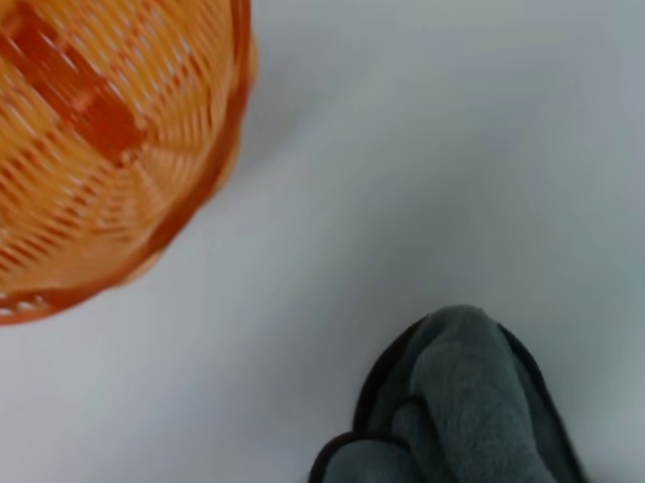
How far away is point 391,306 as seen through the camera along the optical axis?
336 mm

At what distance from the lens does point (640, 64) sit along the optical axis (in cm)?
33.7

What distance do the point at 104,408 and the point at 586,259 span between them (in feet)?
0.737

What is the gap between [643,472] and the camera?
0.325m

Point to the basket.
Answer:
(58,118)

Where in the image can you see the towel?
(461,443)

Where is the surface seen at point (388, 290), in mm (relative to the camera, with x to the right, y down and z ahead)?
(30, 22, 337)

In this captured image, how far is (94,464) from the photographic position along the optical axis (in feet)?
1.108

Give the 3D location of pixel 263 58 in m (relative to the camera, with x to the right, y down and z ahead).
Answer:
(-0.027, -0.085, 0.347)

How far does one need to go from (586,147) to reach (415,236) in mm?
84

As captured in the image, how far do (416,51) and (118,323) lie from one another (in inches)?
7.28

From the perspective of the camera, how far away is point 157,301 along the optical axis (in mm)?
343

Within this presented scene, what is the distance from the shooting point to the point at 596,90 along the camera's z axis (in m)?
0.337

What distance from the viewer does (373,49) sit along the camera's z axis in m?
0.344

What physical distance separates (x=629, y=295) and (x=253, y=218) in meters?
0.167

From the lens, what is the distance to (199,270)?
343mm
